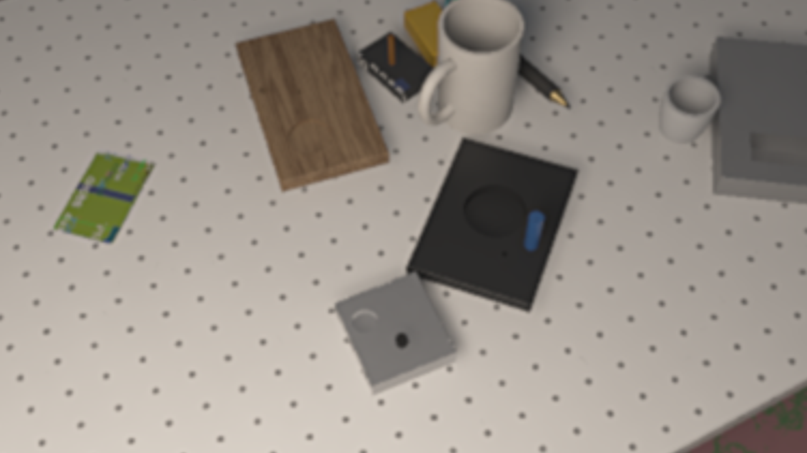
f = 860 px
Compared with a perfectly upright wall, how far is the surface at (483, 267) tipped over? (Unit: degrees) About 90 degrees.
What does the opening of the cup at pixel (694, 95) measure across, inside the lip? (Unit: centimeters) About 3.9 cm.
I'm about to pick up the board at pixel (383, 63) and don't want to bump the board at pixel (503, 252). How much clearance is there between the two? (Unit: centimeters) About 6.9 cm.
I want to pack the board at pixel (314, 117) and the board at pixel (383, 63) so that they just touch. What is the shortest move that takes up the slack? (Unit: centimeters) About 0.6 cm.
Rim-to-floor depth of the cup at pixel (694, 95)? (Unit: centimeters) About 3.7 cm.
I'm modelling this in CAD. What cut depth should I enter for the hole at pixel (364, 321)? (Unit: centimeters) About 0.4 cm.
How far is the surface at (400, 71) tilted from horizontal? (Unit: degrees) About 2 degrees.
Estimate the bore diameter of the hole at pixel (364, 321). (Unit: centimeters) About 1.9 cm.
